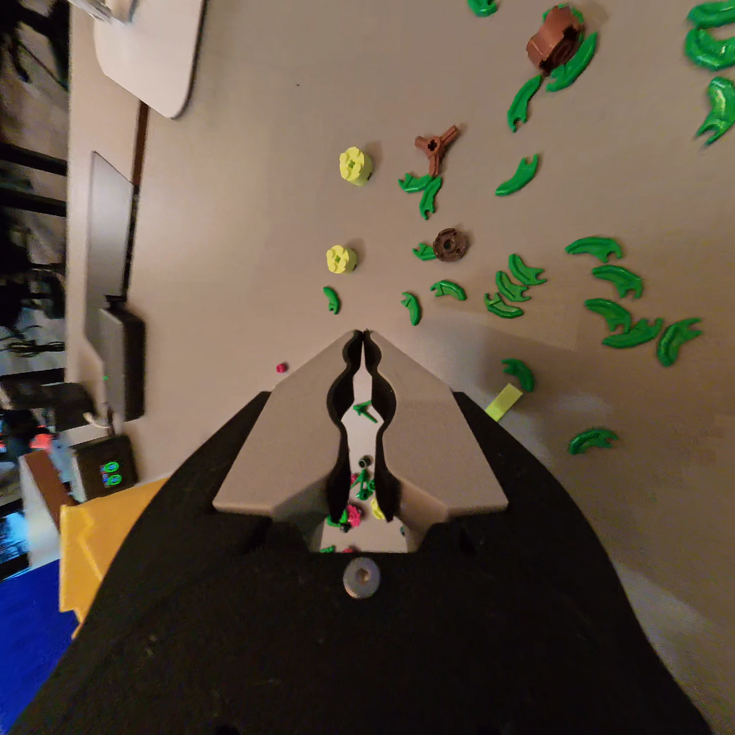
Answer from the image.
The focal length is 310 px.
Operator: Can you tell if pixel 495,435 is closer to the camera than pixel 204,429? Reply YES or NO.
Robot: YES
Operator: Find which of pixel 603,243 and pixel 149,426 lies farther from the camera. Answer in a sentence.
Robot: Pixel 149,426 is the more distant one.
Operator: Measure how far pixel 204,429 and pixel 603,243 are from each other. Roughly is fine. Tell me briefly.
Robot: Close to 35 centimetres.
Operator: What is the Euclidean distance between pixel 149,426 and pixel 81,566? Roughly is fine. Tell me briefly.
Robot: ~15 centimetres
